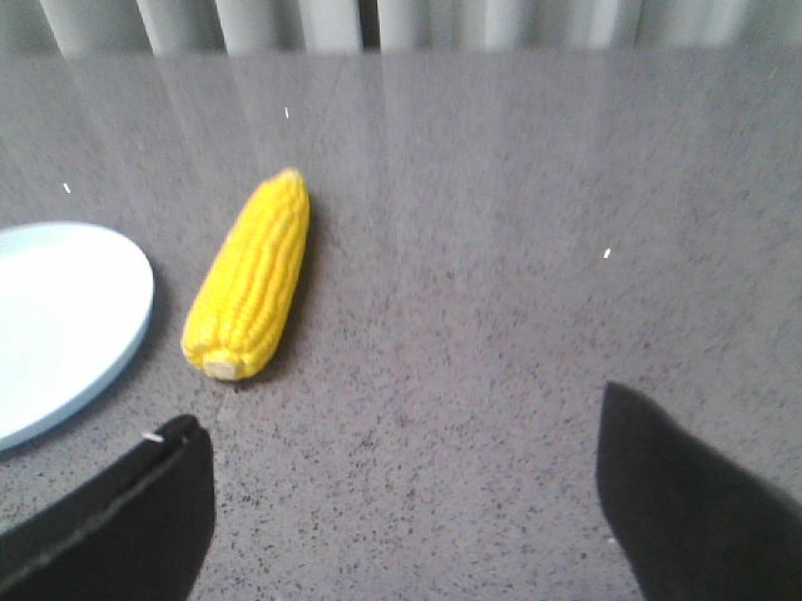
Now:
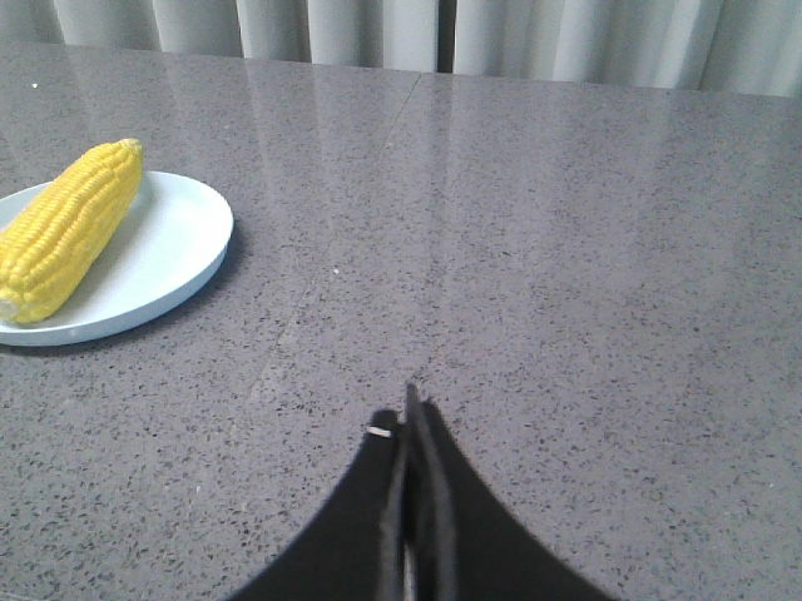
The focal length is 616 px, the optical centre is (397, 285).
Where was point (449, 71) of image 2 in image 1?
[376, 46]
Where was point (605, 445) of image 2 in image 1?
[563, 498]
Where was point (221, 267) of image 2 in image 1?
[149, 330]
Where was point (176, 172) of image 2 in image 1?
[89, 211]
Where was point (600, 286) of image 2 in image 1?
[547, 304]
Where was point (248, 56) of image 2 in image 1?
[157, 51]
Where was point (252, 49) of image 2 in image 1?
[159, 39]
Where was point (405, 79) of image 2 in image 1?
[329, 64]
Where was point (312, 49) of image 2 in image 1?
[226, 36]
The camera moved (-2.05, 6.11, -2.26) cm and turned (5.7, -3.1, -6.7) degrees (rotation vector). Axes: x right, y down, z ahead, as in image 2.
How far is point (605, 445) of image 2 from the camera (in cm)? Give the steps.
In image 1: (563, 498)
Lens distortion: small
With the camera's turn undone = (563, 498) rotated by (-5.7, 3.1, 6.7) degrees = (576, 595)
Parallax in y = 595 - 445 = 150 px
Pixels from centre = 595 - 285 = 310 px
Depth = (focal length * move down - pixels from centre * move ahead) / parallax = (616 * 6.11 - 310 * (-2.26)) / 150 = (3763.76 - (-700.6)) / 150 = 4464.36 / 150 = 29.8 cm
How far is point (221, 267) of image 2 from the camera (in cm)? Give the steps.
In image 1: (149, 330)
Lens distortion: small
With the camera's turn undone = (149, 330) rotated by (-5.7, 3.1, 6.7) degrees = (178, 363)
Parallax in y = 363 - 267 = 96 px
Pixels from centre = 363 - 285 = 78 px
Depth = (focal length * move down - pixels from centre * move ahead) / parallax = (616 * 6.11 - 78 * (-2.26)) / 96 = (3763.76 - (-176.28)) / 96 = 3940.04 / 96 = 41.0 cm
